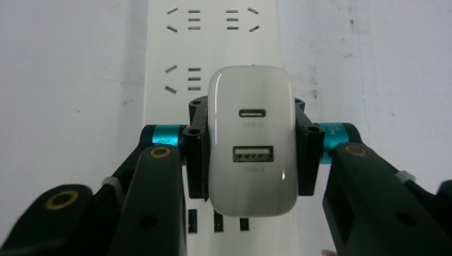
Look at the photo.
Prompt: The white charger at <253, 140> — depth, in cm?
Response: Approximately 9.0cm

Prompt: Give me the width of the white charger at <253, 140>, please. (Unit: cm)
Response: Approximately 3.3cm

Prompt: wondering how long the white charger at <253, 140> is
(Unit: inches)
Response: Approximately 2.4in

